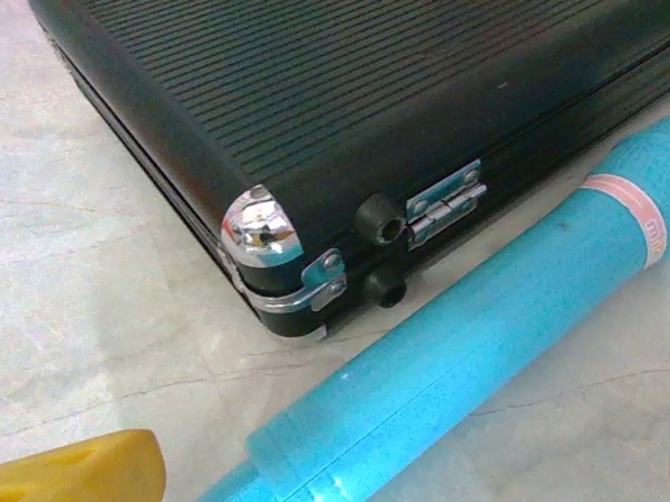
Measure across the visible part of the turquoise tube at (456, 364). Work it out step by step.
Actual span ≈ 3.0 cm
Edges: (416, 313), (484, 399)
Span in the image = √((484 - 416)² + (399 - 313)²) = 110 px
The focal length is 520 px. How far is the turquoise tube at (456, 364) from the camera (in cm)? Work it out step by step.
Depth = focal length × actual span / span in the image = 520 × 3.0 / 110 = 14.2 cm
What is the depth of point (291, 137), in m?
0.15
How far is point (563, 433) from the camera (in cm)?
15.9
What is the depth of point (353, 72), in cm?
16.6
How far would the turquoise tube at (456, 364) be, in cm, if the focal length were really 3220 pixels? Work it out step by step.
Depth = focal length × actual span / span in the image = 3220 × 3.0 / 110 = 87.8 cm
